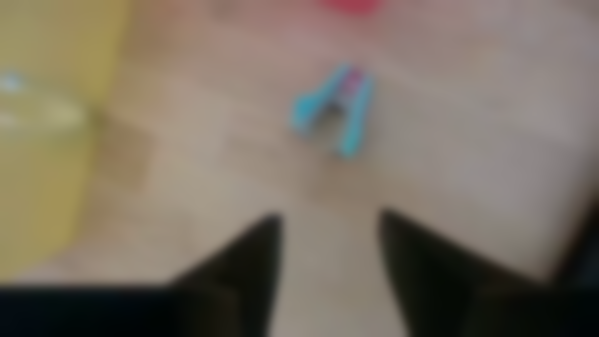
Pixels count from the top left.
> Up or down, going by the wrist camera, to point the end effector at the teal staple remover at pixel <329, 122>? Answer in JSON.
{"estimate": "up"}
